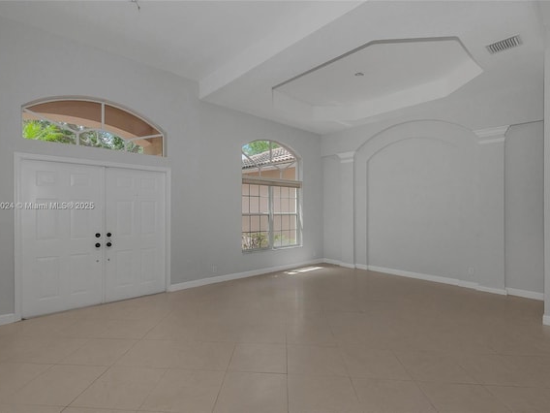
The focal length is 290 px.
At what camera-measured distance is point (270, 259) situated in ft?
21.5

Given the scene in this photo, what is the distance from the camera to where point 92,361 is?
2747 millimetres

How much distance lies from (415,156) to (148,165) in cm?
512

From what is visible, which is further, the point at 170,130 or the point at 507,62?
the point at 170,130

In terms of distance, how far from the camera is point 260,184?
21.4ft

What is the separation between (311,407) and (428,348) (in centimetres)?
155

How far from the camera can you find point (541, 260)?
447cm

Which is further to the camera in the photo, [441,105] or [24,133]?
[441,105]

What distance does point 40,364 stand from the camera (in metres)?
2.70

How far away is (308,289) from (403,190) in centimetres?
300

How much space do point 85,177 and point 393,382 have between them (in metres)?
4.47

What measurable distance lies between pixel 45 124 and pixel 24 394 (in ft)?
10.7

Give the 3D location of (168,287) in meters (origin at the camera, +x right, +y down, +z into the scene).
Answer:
(-1.81, 1.37, 5.03)

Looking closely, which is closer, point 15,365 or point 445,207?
point 15,365

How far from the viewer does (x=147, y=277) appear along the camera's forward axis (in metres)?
4.85

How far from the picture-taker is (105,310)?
409 cm

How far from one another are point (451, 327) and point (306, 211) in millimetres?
4282

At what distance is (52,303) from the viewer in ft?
13.0

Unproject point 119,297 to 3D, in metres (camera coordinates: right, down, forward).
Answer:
(-2.37, 1.38, 4.55)

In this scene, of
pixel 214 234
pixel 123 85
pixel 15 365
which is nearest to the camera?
pixel 15 365

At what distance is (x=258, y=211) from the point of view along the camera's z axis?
6.60 m

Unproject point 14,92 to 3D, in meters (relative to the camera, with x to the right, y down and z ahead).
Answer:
(-3.21, -1.40, 3.68)

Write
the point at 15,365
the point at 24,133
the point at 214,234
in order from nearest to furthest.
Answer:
the point at 15,365, the point at 24,133, the point at 214,234
